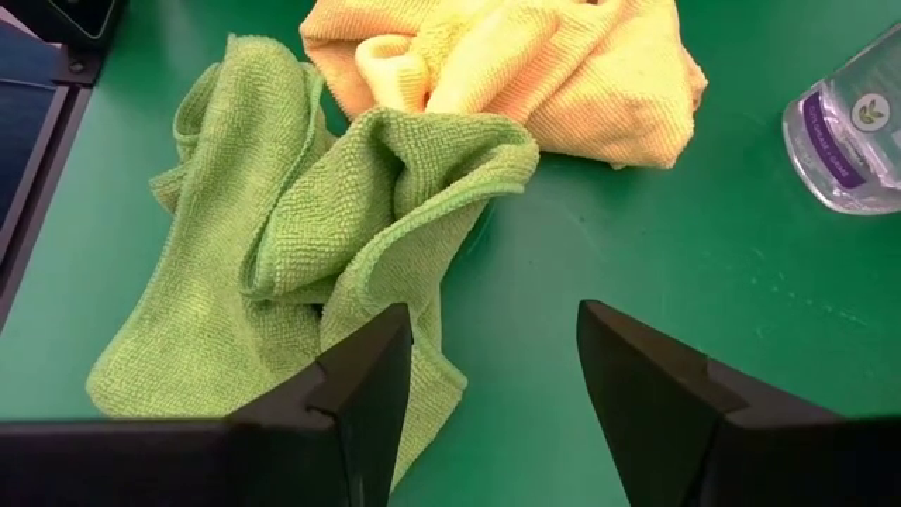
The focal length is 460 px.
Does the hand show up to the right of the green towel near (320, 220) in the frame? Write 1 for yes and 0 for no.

1

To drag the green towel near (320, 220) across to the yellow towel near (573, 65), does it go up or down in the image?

Up.

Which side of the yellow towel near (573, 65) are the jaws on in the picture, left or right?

Left.

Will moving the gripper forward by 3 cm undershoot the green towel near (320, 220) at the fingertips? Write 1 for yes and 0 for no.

1

